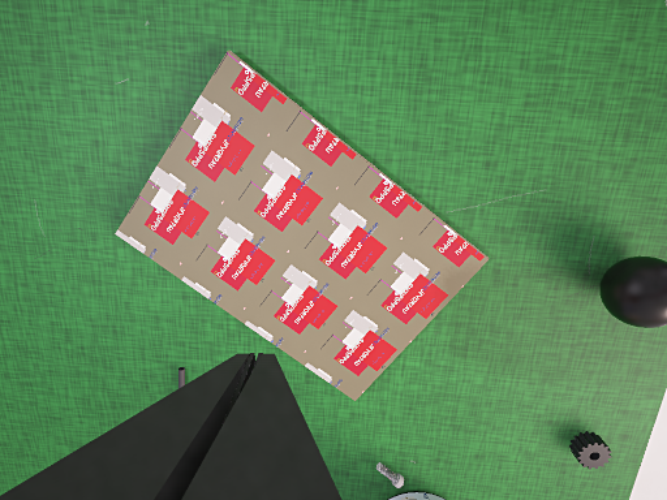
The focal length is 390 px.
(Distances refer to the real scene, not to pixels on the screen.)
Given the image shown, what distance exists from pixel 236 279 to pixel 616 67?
25.9 cm

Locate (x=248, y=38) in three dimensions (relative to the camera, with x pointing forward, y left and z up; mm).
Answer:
(226, 50, 123)

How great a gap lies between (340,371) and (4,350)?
254 millimetres

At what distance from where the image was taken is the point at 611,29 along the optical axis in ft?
0.708

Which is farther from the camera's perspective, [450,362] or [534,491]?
[534,491]

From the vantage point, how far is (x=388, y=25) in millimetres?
221

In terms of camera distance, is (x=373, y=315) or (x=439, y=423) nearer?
(x=373, y=315)

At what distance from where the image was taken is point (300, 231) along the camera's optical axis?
0.246 m

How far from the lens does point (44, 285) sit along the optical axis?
0.907 ft

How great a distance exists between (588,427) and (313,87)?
1.007 feet

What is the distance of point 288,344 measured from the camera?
0.881 ft

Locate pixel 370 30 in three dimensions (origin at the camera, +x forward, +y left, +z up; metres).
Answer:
(0.222, -0.021, 0.125)

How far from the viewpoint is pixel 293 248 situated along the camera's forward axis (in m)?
0.249

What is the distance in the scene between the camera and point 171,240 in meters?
0.252

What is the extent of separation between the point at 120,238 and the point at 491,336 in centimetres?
26.3

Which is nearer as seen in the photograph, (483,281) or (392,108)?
(392,108)

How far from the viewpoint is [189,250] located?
0.831 ft
